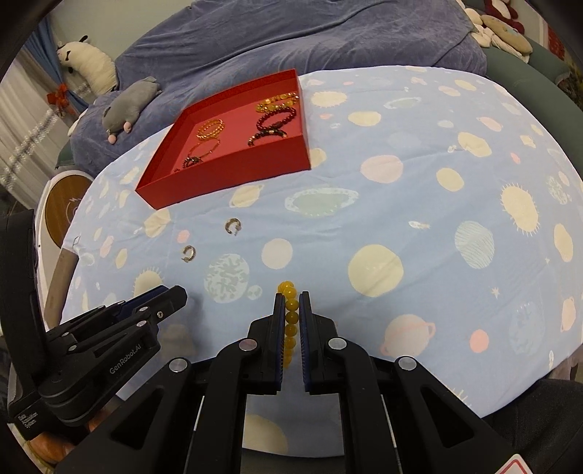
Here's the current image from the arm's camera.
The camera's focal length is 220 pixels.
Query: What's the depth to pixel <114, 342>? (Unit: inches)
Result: 3.2 inches
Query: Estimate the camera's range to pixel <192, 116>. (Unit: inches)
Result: 15.2 inches
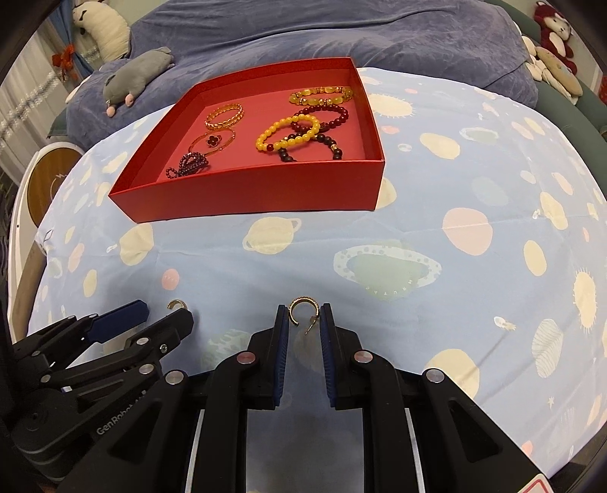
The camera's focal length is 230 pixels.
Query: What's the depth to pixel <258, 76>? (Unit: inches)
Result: 10.5 inches
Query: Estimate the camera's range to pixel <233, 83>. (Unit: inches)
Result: 10.8 inches
